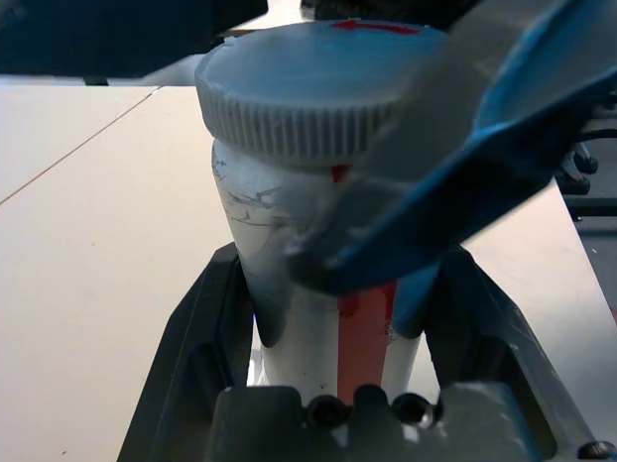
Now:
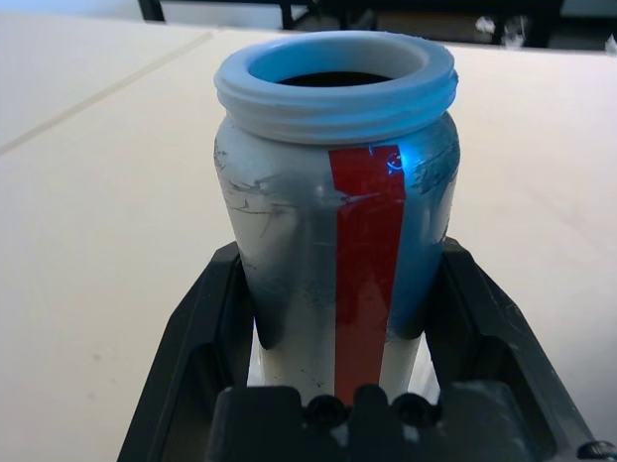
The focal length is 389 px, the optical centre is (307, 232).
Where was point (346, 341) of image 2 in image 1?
on the gripper
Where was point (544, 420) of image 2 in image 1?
on the gripper
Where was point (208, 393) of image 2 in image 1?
on the gripper
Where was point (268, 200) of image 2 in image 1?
moved
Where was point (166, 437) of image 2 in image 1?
on the gripper
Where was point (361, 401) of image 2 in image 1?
on the gripper
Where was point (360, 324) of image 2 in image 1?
on the gripper
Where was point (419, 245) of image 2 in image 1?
on the gripper
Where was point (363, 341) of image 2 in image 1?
on the gripper
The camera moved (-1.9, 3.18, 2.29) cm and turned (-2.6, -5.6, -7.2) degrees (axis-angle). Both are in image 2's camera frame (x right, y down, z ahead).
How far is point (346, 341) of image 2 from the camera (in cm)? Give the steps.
Same point in image 1: it moves with the camera, so can't triangulate
Depth by eye ~ 9.2 cm
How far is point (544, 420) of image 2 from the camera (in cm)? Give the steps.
Same point in image 1: it moves with the camera, so can't triangulate
Depth by eye ~ 6.2 cm
